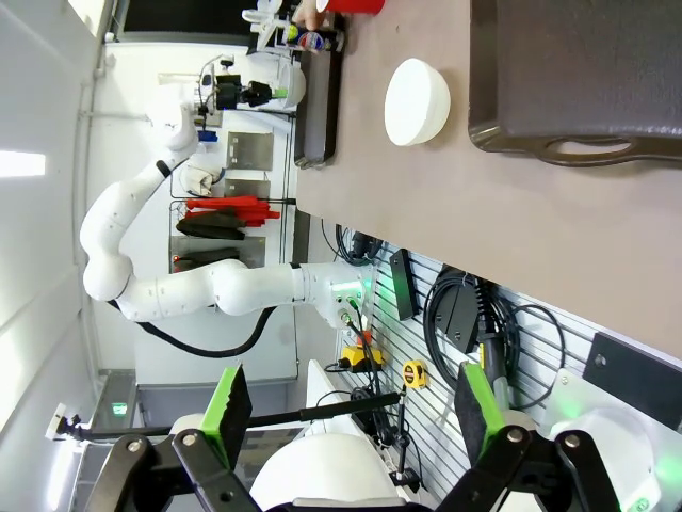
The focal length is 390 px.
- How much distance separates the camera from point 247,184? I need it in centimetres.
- 427.7 centimetres
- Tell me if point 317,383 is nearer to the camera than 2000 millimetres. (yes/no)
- yes
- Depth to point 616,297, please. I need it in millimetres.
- 249 millimetres
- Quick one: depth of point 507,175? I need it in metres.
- 0.362 metres
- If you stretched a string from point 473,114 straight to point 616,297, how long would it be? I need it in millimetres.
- 230 millimetres
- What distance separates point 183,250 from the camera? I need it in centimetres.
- 440.2 centimetres
